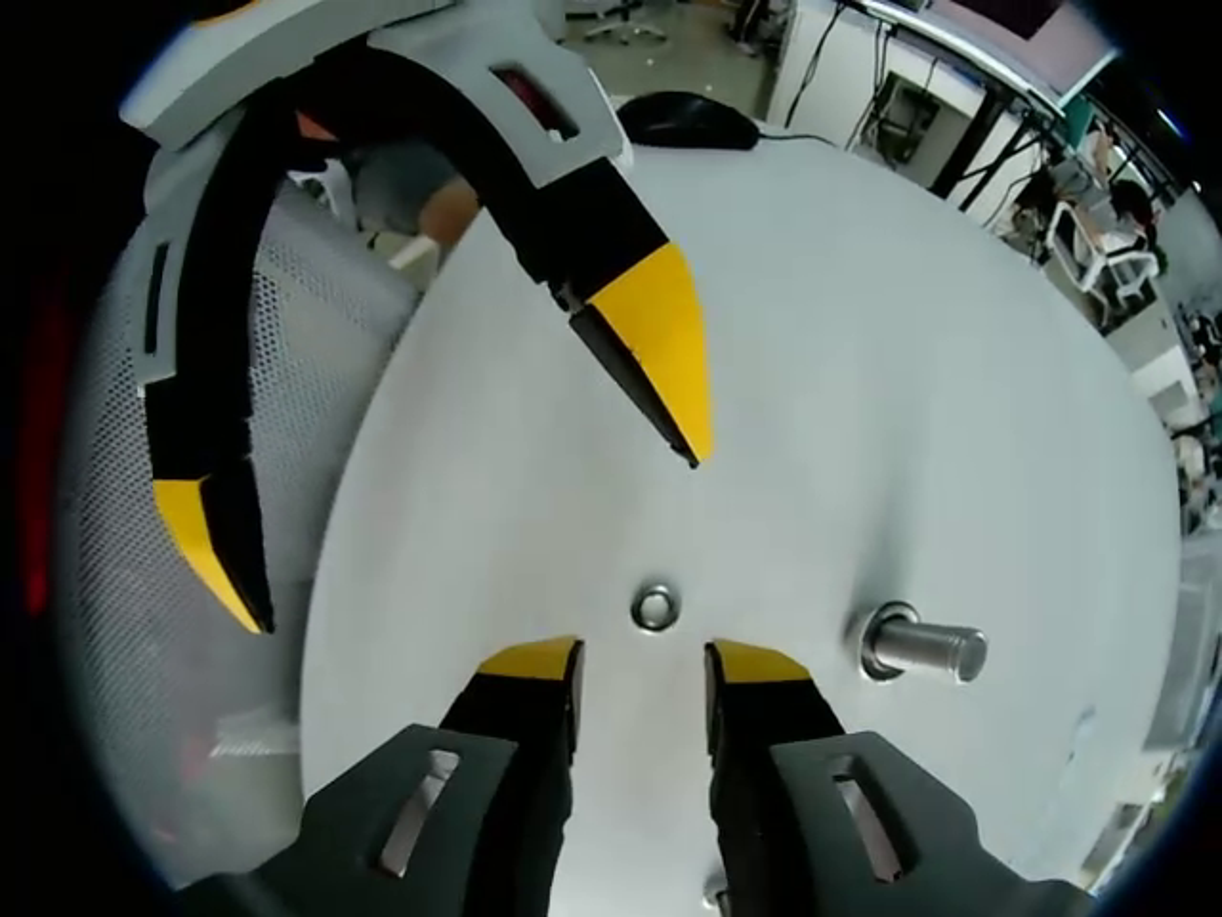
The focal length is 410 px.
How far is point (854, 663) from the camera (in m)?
0.145
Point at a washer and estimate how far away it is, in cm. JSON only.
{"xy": [653, 608], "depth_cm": 15.3}
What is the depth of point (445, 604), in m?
0.154
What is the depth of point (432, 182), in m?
0.530
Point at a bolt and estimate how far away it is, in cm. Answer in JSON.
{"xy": [921, 648], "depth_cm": 10.4}
